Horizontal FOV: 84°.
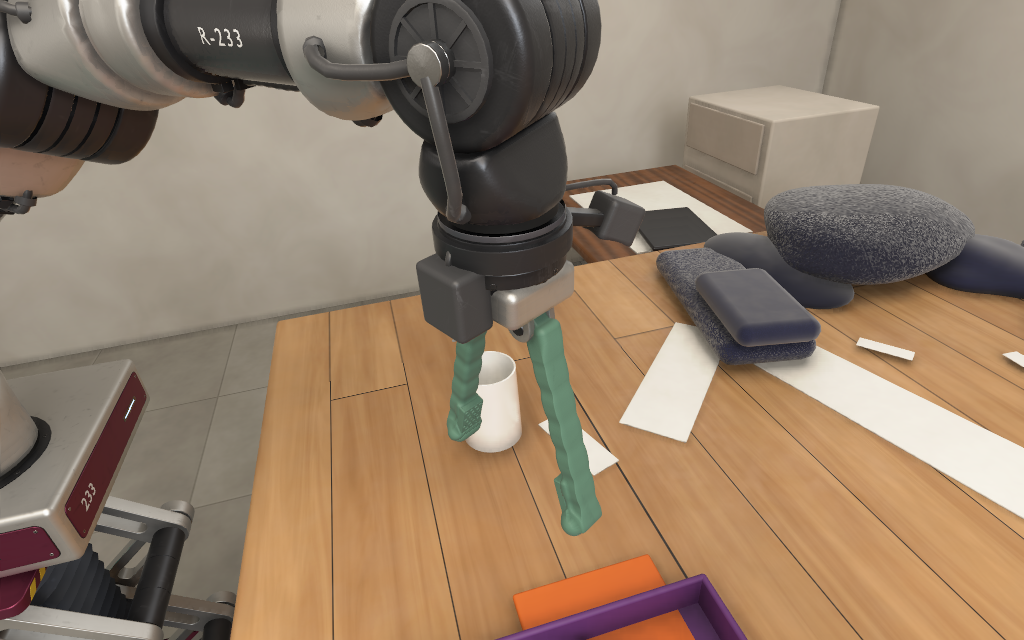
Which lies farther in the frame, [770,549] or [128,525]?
[128,525]

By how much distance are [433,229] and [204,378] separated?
2496 millimetres

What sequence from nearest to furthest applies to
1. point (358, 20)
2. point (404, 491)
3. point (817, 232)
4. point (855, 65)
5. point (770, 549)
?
1. point (358, 20)
2. point (770, 549)
3. point (404, 491)
4. point (817, 232)
5. point (855, 65)

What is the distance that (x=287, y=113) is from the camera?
2393 millimetres

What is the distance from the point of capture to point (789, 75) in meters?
2.948

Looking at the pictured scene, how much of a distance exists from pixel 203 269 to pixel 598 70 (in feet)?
6.773

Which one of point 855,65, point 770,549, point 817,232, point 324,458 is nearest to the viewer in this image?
point 770,549

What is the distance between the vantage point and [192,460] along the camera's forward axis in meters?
1.979

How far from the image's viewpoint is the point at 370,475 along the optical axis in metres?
0.864

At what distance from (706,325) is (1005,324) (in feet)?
1.940

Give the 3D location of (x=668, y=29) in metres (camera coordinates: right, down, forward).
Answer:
(0.738, -1.369, 2.660)

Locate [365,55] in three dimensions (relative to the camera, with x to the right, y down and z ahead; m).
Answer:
(-0.058, -0.105, 0.224)

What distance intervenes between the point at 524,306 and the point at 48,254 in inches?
115.11

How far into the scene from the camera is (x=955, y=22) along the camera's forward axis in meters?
2.326

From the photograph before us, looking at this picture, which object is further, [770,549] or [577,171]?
[577,171]

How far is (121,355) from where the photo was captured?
102.36 inches

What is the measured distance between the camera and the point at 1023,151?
85.78 inches

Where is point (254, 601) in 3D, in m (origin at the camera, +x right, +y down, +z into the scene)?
(-0.318, 0.347, 0.696)

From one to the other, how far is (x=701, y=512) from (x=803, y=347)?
1.349 feet

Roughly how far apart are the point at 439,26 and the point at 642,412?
82.3 cm

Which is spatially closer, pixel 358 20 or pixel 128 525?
pixel 358 20

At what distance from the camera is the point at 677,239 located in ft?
5.593

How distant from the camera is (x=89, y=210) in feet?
7.763
